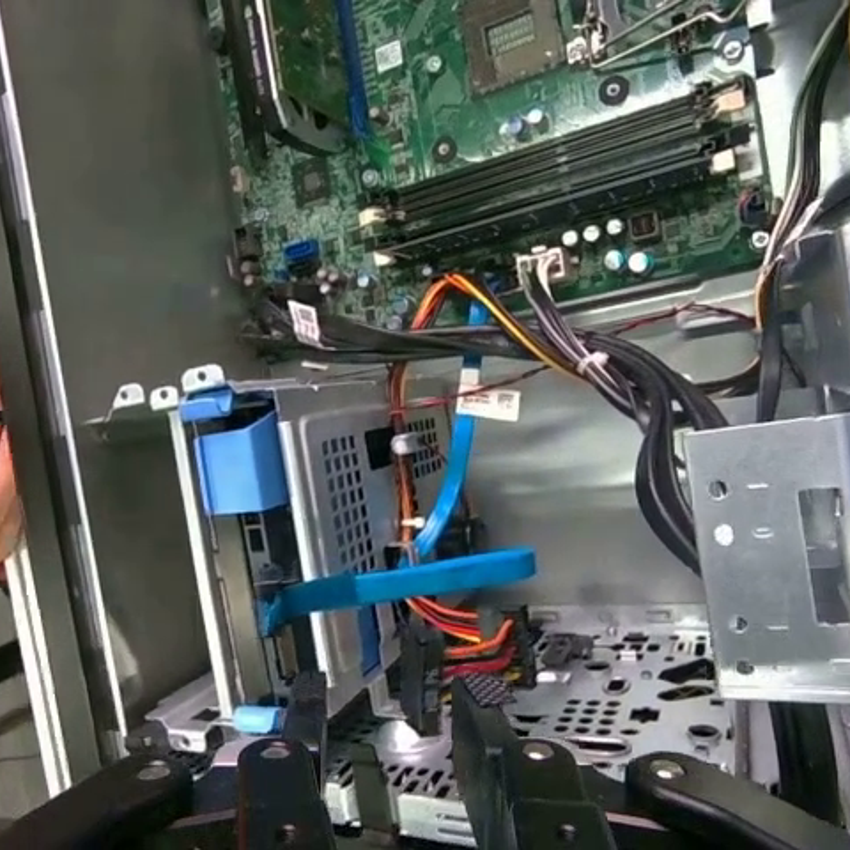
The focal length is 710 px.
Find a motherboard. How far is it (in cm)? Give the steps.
Position in the image: (417, 140)
Edge pixels: (232, 164), (762, 164)
Size in the image = 762 − 232 = 530 px
Physical size ≈ 25.2 cm
Depth = focal length × physical size / size in the image = 710 × 25.2 / 530 = 33.8 cm
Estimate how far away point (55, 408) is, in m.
0.247
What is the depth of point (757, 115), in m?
0.262
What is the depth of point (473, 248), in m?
0.314
